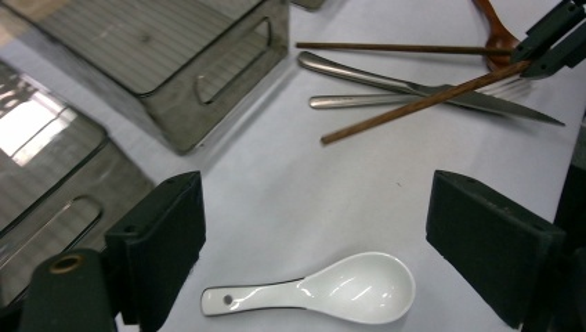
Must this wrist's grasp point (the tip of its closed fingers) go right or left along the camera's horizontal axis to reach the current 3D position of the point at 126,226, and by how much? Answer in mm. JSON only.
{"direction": "left", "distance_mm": 47}

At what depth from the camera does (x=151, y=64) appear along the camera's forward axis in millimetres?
285

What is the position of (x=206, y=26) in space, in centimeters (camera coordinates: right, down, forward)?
(-8.9, -14.5, 30.9)

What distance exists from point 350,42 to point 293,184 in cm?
16.7

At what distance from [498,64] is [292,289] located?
27.4 centimetres

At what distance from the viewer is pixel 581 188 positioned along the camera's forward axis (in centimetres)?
28.1

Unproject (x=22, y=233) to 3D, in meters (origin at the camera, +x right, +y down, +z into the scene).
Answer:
(-0.134, 0.033, 0.147)

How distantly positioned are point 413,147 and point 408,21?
0.156 metres

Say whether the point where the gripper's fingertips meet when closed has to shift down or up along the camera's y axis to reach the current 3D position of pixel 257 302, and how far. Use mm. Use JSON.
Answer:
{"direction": "down", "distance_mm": 78}

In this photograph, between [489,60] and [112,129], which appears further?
[489,60]

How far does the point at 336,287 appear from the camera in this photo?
0.195m

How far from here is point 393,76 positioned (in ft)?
0.934

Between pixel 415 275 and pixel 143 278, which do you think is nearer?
pixel 143 278

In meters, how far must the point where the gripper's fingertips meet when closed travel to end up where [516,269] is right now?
0.064

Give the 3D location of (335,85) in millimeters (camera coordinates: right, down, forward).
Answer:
(39, -76, 279)

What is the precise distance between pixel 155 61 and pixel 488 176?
313mm

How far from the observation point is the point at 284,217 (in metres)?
0.223

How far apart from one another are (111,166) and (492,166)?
0.914ft

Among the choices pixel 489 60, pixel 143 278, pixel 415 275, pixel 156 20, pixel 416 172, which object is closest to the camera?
pixel 143 278

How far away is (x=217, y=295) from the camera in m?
0.195

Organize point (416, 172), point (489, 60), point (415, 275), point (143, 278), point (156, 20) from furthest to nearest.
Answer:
point (156, 20)
point (489, 60)
point (416, 172)
point (415, 275)
point (143, 278)

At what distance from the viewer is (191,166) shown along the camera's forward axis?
24.1 cm

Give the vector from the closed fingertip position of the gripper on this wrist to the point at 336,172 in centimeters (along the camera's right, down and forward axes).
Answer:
(2.5, -0.3, 12.7)

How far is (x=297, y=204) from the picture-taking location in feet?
0.749

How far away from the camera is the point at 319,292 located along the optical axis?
0.192m

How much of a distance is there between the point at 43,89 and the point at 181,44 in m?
0.131
